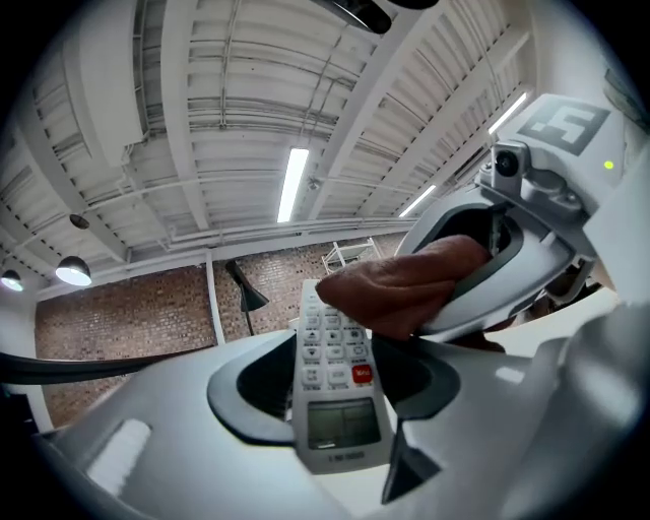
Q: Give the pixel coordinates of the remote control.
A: (x=330, y=386)
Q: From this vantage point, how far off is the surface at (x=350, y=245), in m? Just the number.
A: 3.77
